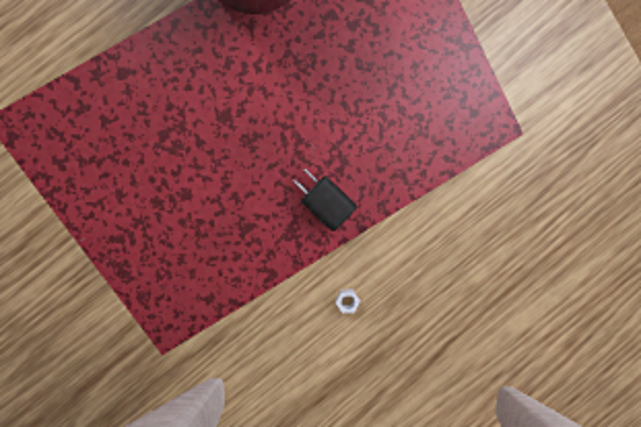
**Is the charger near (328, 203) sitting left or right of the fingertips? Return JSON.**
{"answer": "left"}

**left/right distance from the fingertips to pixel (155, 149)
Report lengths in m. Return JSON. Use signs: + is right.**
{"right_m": -0.165}

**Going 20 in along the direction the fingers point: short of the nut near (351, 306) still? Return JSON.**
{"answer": false}

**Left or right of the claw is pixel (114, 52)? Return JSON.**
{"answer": "left"}

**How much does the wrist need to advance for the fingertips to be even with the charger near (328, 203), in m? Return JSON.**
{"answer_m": 0.205}

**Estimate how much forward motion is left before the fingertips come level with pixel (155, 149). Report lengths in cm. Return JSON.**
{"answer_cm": 21.8}

